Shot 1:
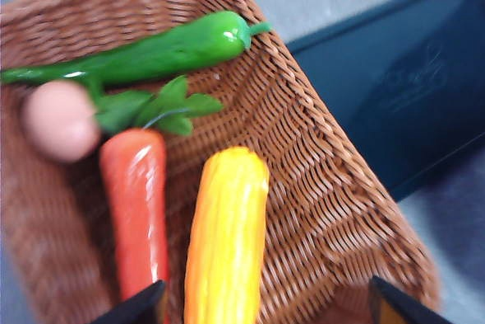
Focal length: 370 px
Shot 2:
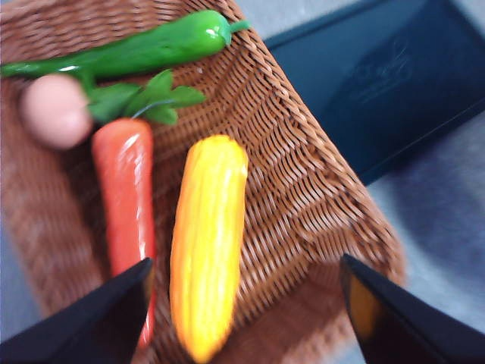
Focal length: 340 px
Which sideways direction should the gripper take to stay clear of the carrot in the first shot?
Right.

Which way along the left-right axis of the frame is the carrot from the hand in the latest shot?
Left.

